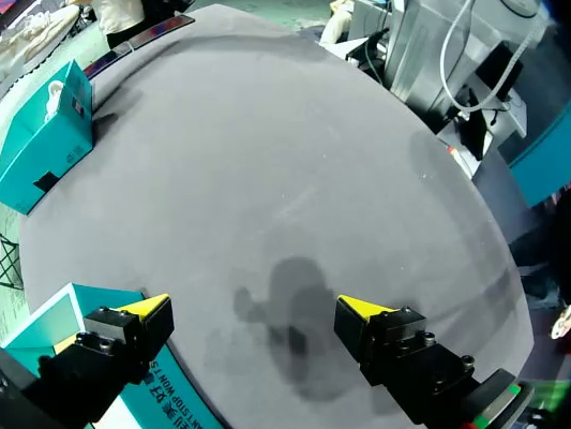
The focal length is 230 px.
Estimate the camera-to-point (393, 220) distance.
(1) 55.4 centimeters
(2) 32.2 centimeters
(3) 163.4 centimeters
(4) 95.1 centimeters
2
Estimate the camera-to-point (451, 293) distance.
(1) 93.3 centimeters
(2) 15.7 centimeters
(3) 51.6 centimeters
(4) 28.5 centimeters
4
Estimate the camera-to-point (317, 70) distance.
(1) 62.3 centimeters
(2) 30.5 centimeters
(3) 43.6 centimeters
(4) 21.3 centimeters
3
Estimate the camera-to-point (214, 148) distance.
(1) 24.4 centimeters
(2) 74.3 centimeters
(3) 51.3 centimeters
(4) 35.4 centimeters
4
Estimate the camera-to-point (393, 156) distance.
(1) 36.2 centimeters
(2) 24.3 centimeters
1
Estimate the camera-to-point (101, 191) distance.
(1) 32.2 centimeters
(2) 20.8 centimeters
1
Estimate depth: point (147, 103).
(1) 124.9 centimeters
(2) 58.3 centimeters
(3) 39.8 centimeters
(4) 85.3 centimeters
3
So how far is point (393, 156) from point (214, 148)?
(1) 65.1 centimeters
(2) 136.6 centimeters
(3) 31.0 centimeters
3
